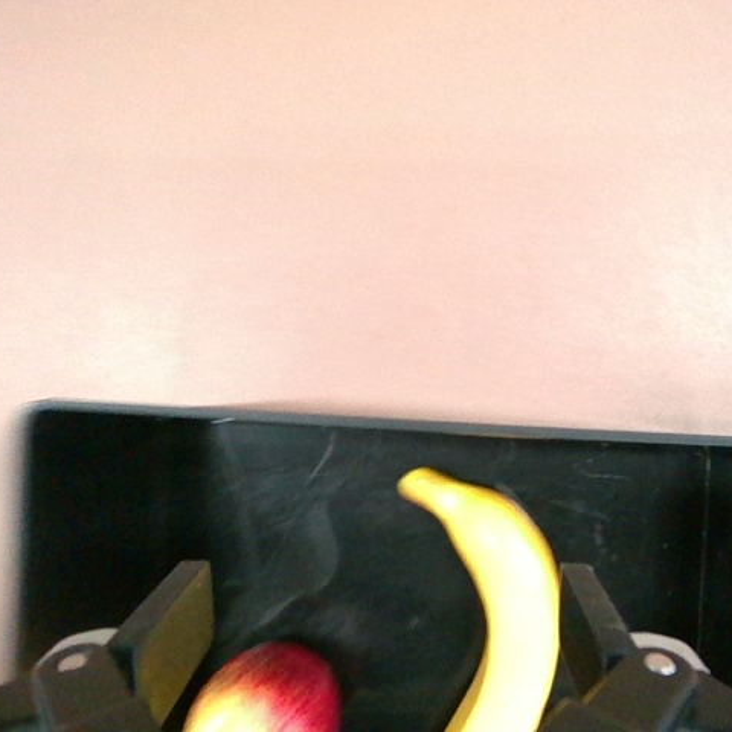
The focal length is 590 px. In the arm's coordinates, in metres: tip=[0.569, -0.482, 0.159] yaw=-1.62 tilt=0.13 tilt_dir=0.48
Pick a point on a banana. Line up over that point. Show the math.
Banana: pixel (507, 557)
Where the gripper would land: (421, 500)
Offset right in the image ≈ 0.042 m
Offset up in the image ≈ -0.025 m
Image right, in the arm's axes = (cos(yaw), sin(yaw)) = (cos(-1.62), sin(-1.62)) = (-0.049, -0.999)
Image up, in the arm's axes = (-sin(yaw), cos(yaw)) = (0.999, -0.049)
Move = offset right · image right + offset up · image up = 0.042 · (-0.049, -0.999) + (-0.025) · (0.999, -0.049) = (-0.027, -0.041) m
New position = tip + move = (0.569, -0.482) + (-0.027, -0.041) = (0.542, -0.523) m
Distance to move = √((-0.027)² + (-0.041)²) = 0.049 m
Lined up to begin with (within 0.02 m)? 0.049 ≥ 0.02, so no
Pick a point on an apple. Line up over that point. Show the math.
Apple: pixel (276, 687)
Where the gripper would land: (421, 500)
Offset right in the image ≈ -0.067 m
Offset up in the image ≈ -0.081 m
Image right, in the arm's axes = (cos(yaw), sin(yaw)) = (cos(-1.62), sin(-1.62)) = (-0.049, -0.999)
Image up, in the arm's axes = (-sin(yaw), cos(yaw)) = (0.999, -0.049)
Move = offset right · image right + offset up · image up = -0.067 · (-0.049, -0.999) + (-0.081) · (0.999, -0.049) = (-0.078, 0.071) m
New position = tip + move = (0.569, -0.482) + (-0.078, 0.071) = (0.491, -0.411) m
Distance to move = √((-0.078)² + 0.071²) = 0.105 m
Lined up to begin with (within 0.02 m)? 0.105 ≥ 0.02, so no
